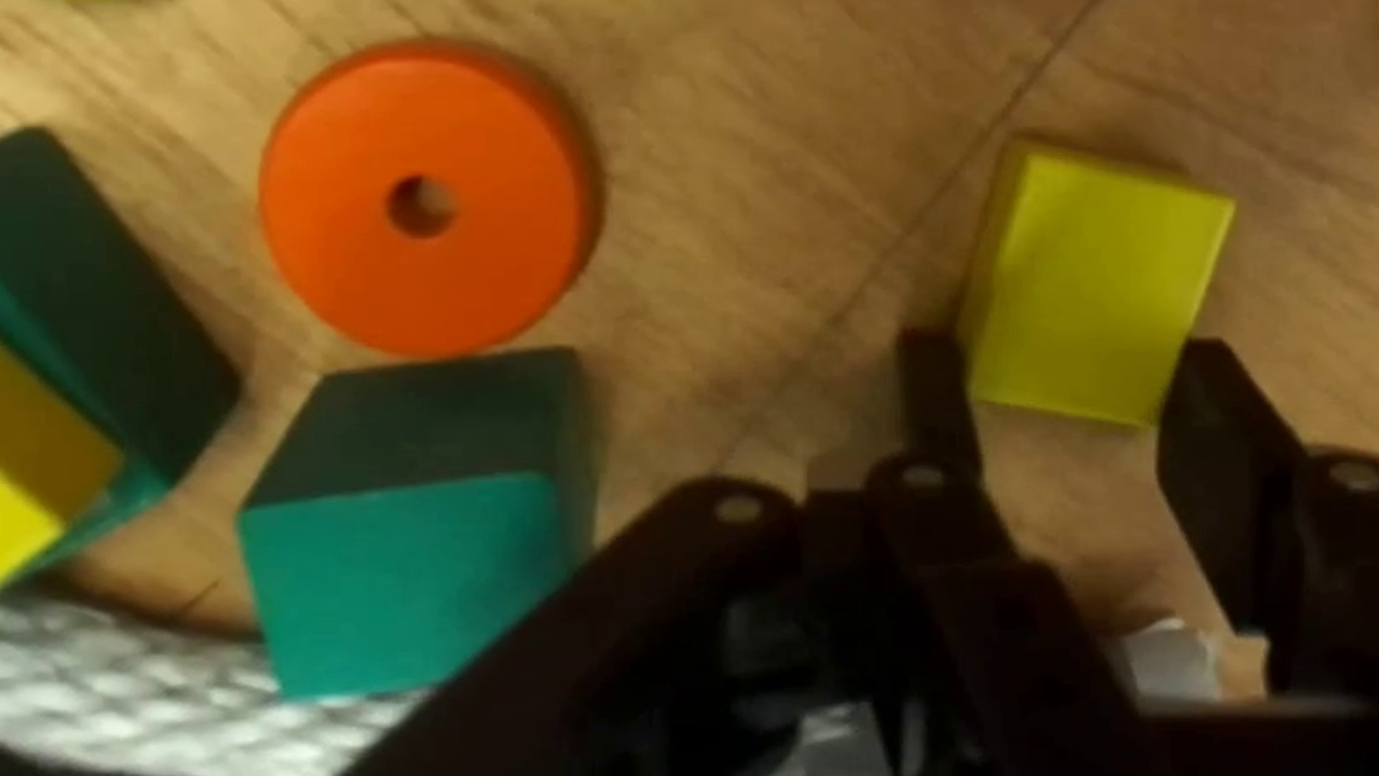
What is the distance between the camera and the orange disc? Answer in a sentence.
Answer: From the viewpoint of this photo, the orange disc is 14.3 cm away.
From this photo, how wide is the orange disc? Answer in a sentence.
Answer: The orange disc is roughly 3.6 cm across.
